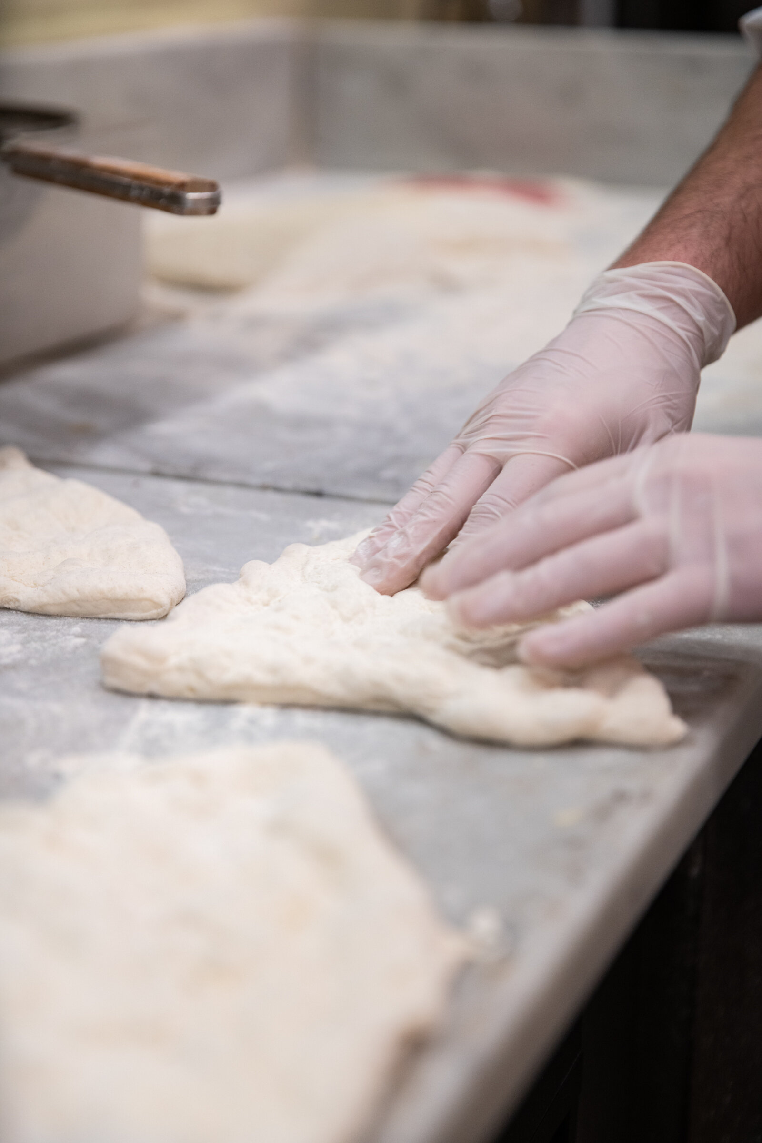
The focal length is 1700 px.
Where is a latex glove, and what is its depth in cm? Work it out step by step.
Pixel: (562, 409)
Edge pixels: (364, 574), (716, 286)
Span in pixels = sqrt((716 - 364)**2 + (574 - 286)**2) = 455 px
True span ~ 20.0 cm
Depth = focal length * true span / span in pixels = 1700 * 20.0 / 455 = 74.7 cm
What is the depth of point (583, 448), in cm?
73.3
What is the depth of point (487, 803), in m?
0.572
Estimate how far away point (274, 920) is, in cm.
51.7
